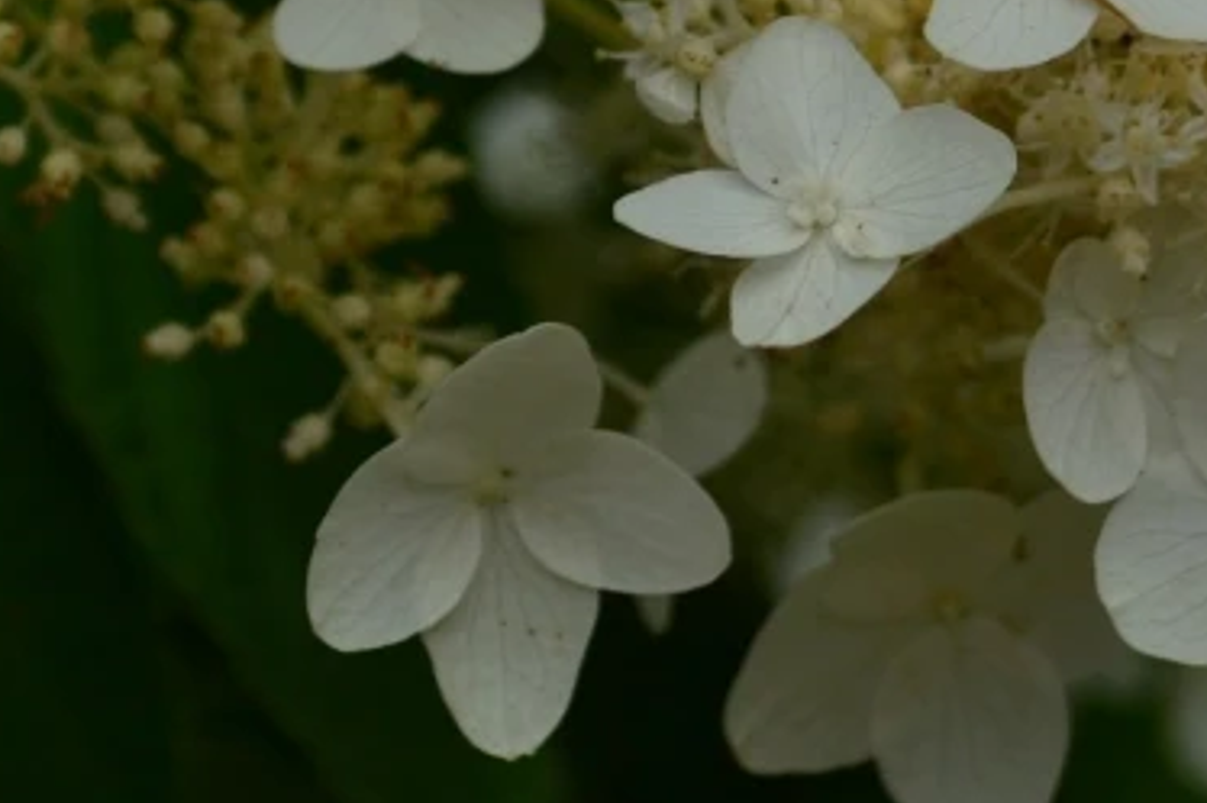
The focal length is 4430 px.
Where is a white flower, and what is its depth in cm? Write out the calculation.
Location: (508, 536)
Edge pixels: (372, 649), (611, 433)
Size in the image = √((611 − 372)² + (649 − 433)²) = 322 px
Physical size ≈ 2.4 cm
Depth = focal length × physical size / size in the image = 4430 × 2.4 / 322 = 33.0 cm
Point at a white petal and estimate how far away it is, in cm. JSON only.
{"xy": [973, 740], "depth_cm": 35.4}
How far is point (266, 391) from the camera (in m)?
0.373
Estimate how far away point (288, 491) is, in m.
0.371
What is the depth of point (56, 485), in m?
0.367
